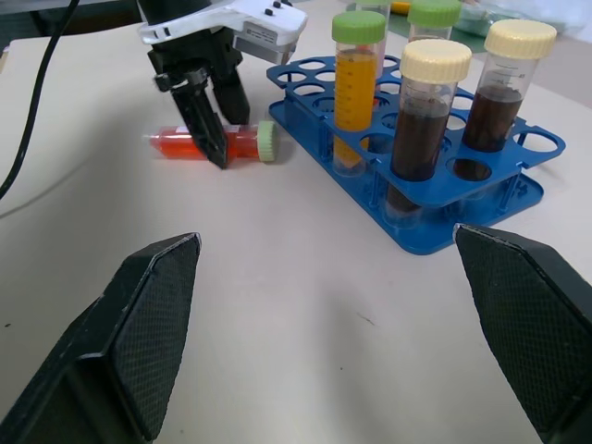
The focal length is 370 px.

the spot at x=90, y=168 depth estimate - 32.9cm
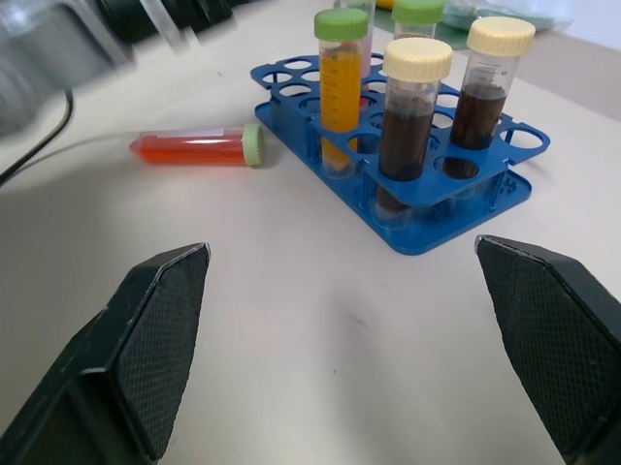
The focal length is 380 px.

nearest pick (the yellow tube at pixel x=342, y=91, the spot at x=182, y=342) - the spot at x=182, y=342
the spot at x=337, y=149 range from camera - 28.8cm
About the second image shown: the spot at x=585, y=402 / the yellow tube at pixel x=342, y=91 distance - 24.6cm
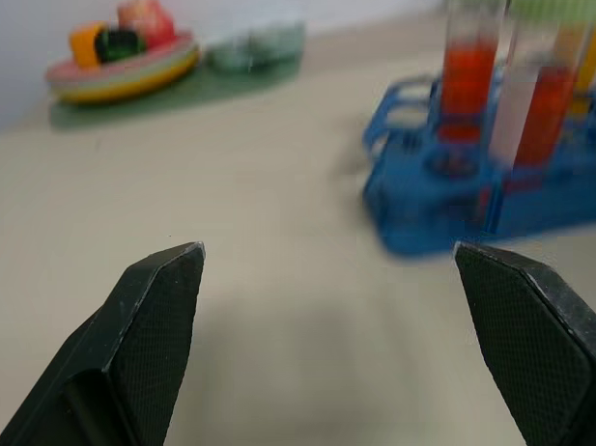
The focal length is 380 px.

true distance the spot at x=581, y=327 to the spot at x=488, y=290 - 2.5cm
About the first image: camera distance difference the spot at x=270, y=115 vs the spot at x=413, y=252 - 15.7cm
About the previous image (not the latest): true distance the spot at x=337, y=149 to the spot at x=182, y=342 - 23.0cm
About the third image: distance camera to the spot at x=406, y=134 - 24.3cm
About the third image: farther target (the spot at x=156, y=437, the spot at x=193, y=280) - the spot at x=193, y=280
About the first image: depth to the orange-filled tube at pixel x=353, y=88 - 26.3cm
